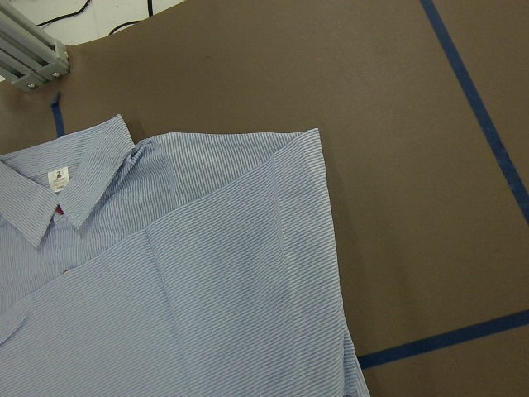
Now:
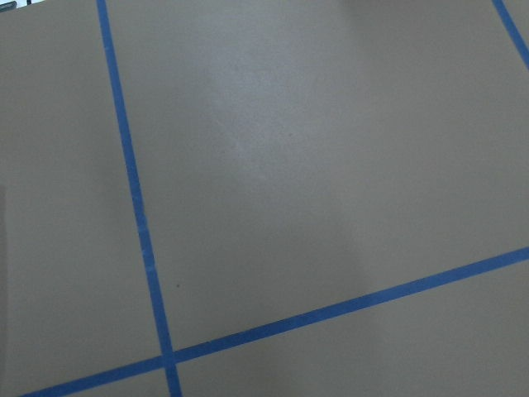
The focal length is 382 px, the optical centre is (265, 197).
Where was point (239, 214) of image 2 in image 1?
out of view
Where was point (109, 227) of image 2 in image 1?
[461, 163]
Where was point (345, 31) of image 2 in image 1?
out of view
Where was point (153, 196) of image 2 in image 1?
[508, 125]
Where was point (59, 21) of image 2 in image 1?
out of view
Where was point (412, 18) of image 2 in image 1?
out of view
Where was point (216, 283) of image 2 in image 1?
out of view
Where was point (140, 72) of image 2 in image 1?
out of view
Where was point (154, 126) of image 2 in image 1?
[489, 50]
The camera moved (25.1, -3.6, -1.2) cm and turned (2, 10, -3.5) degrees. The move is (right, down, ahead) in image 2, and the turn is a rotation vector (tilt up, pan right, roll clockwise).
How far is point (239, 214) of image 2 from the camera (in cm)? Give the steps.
In image 1: out of view, so can't triangulate
Depth by eye ≈ 34.9 cm
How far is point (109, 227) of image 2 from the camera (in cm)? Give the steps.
In image 1: (461, 163)
Lens distortion: small
Without the rotation = (461, 163) rotated by (-2, -10, 3.5) degrees = (384, 188)
Shift in x = 384 − 109 = 275 px
Pixels from centre = 384 − 265 = 119 px
Depth = (focal length × move right − pixels from centre × move ahead) ÷ shift = (382 × 25.1 − 119 × (-1.2)) ÷ 275 = (9588.2 − (-142.8)) ÷ 275 = 9731 ÷ 275 = 35.4 cm
